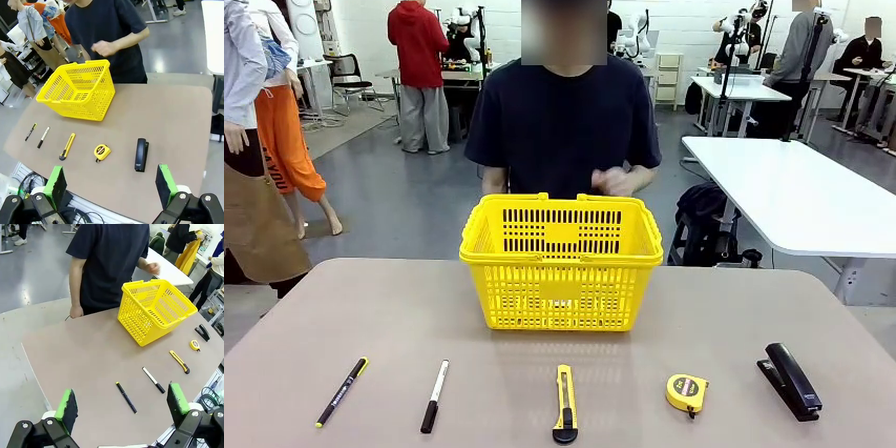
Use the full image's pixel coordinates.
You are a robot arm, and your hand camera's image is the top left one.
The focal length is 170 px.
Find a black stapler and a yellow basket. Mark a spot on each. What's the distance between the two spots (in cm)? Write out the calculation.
Black stapler: at (142, 155), depth ≈ 57.1 cm
Yellow basket: at (79, 89), depth ≈ 99.5 cm
Difference in the image plane ≈ 41.7 cm
Depth difference = 99.5 − 57.1 = 42.4 cm
Total distance = √(difference in the image plane² + depth difference²) = √(41.7² + 42.4²) = 59.5 cm
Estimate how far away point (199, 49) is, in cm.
210.9
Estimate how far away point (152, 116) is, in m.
0.70
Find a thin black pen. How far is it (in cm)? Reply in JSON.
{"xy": [31, 131], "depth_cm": 98.7}
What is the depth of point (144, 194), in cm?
52.7
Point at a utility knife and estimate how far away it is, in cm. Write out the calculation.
Position in the image: (67, 146)
Edge pixels: (60, 160), (74, 134)
Apparent size = √((74 − 60)² + (160 − 134)²) = 30 px
Real size ≈ 14.2 cm
Depth = focal length × real size / apparent size = 170 × 14.2 / 30 = 80.5 cm
